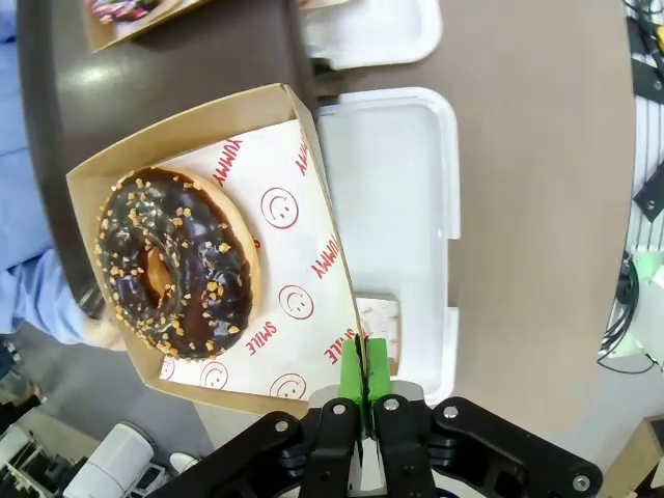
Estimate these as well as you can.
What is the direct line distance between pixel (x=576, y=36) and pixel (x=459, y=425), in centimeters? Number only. 46.2
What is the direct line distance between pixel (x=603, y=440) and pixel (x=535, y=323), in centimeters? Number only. 182.0
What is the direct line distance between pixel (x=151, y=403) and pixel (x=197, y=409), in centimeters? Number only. 43.0
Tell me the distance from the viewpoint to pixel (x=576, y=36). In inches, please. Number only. 12.8
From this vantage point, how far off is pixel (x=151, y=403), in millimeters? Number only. 2226
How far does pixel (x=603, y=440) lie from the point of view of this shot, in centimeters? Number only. 148.9
